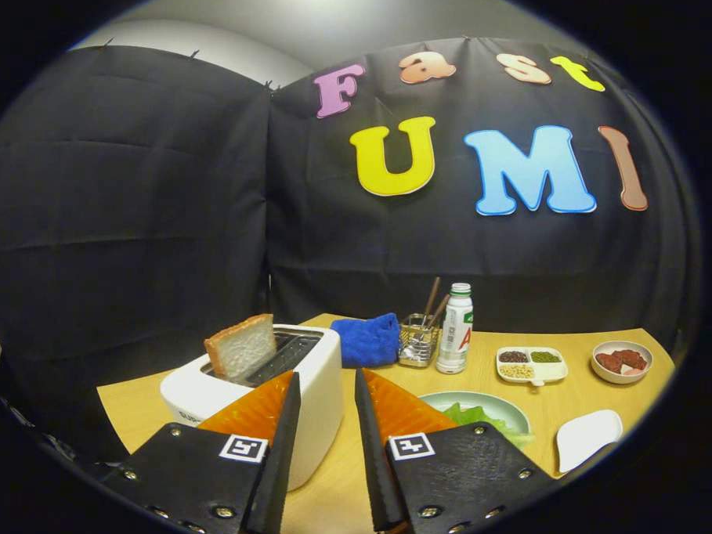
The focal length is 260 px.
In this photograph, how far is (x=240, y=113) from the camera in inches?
34.76

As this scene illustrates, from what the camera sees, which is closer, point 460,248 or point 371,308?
point 460,248

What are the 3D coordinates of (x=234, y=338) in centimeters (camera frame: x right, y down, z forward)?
(-10.2, 7.0, 19.3)

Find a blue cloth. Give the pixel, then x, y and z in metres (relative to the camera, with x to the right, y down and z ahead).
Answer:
[368, 340], at (0.027, 0.169, 0.499)

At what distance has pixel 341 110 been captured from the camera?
85.7 cm

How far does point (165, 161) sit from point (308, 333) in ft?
2.84

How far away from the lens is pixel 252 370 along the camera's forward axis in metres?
0.20

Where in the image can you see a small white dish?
(589, 437)

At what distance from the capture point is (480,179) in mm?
626

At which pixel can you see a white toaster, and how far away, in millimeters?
(308, 387), 182 millimeters

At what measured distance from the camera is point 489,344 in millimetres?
566

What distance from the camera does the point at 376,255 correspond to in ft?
2.66

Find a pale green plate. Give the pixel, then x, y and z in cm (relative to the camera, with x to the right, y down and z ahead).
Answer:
[492, 402], at (20.7, 22.4, 28.6)

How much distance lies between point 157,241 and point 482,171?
103.4 centimetres

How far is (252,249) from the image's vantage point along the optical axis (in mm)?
1003

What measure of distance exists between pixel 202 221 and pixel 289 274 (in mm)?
418

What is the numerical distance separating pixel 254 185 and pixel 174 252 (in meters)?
0.48

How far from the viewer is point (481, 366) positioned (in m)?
0.47

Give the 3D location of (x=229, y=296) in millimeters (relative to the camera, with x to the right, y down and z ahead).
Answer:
(-492, 131, 907)

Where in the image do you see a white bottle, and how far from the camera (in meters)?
[455,329], 0.437 meters

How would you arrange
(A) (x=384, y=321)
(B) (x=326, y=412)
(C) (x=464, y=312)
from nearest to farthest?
(B) (x=326, y=412) < (C) (x=464, y=312) < (A) (x=384, y=321)

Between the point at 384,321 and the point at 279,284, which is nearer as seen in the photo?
the point at 384,321

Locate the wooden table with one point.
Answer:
(566, 402)
